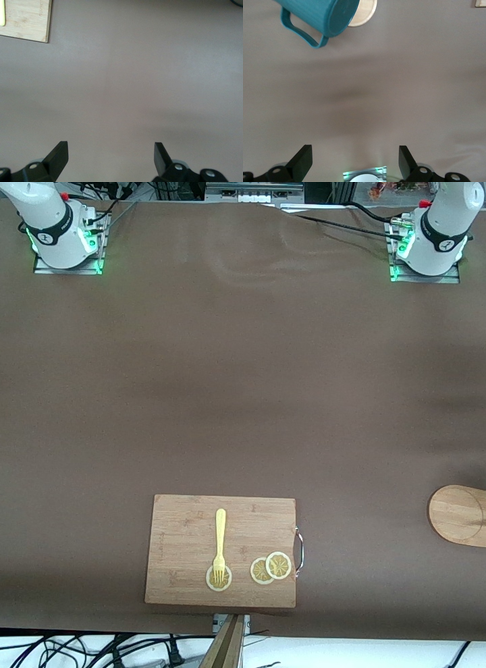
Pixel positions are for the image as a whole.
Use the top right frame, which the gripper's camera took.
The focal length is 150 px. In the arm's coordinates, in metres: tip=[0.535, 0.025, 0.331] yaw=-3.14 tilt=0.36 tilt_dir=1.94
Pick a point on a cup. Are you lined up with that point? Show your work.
Cup: pixel (319, 15)
Where the gripper would land: (347, 69)
Error right in the image ≈ -0.037 m
Error up in the image ≈ 0.140 m
Image right, in the arm's axes = (cos(yaw), sin(yaw)) = (cos(-3.14), sin(-3.14)) = (-1.000, -0.002)
Image up, in the arm's axes = (-sin(yaw), cos(yaw)) = (0.002, -1.000)
Move = error right * image right + error up * image up = -0.037 * (-1.000, -0.002) + 0.140 * (0.002, -1.000) = (0.037, -0.140) m
New position = tip + move = (0.535, 0.025) + (0.037, -0.140) = (0.572, -0.115) m
Distance to move = sqrt(0.037^2 + (-0.140)^2) = 0.145 m
Lined up (within 0.02 m)? 0.145 >= 0.02, so no
